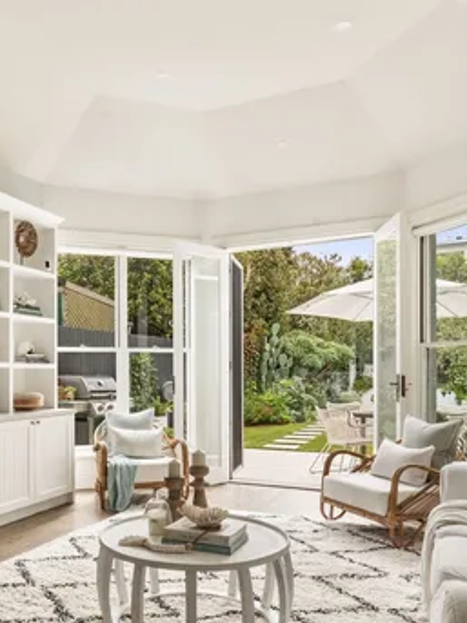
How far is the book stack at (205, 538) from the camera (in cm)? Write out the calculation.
Edges: (162, 536), (248, 536)
Physical size ≈ 32.6 cm
Size in pixels = 248 − 162 = 86 px
Focal length ≈ 640 px
Depth = focal length × physical size ÷ size in pixels = 640 × 32.6 ÷ 86 = 242.6 cm
